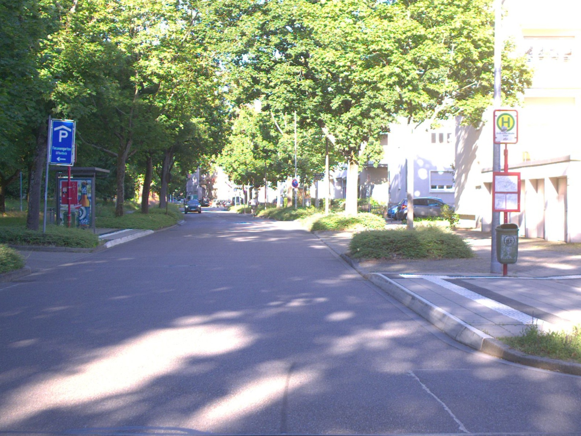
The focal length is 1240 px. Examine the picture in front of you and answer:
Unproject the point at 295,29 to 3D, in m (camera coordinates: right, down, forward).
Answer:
(0.18, -7.55, 50.26)

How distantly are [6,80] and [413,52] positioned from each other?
996 cm

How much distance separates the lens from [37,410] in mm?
8757

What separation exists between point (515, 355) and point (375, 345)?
1657 millimetres

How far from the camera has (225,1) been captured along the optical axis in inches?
2071

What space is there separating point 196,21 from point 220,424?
2156 inches

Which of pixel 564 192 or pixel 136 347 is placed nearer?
pixel 136 347

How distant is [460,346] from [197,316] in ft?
13.0

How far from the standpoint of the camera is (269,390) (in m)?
9.76

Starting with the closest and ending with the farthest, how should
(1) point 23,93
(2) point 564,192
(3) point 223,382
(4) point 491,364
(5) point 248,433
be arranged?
(5) point 248,433 → (3) point 223,382 → (4) point 491,364 → (1) point 23,93 → (2) point 564,192

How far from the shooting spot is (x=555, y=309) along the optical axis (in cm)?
1545

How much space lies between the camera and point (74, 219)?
38.0 metres

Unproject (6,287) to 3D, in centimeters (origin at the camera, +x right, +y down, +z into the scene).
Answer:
(-477, 116, 2090)

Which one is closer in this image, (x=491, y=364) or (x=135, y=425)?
(x=135, y=425)

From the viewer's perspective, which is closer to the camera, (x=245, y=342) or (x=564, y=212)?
(x=245, y=342)

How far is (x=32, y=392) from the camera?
9458mm

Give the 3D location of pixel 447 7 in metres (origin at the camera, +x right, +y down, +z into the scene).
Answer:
(3.77, -5.00, 29.83)

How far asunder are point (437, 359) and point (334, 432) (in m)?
3.75

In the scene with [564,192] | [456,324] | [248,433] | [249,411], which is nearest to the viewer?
[248,433]

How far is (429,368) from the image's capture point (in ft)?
36.7

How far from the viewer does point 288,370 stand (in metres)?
10.9

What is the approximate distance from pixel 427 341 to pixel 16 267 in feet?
43.7

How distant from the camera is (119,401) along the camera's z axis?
927cm
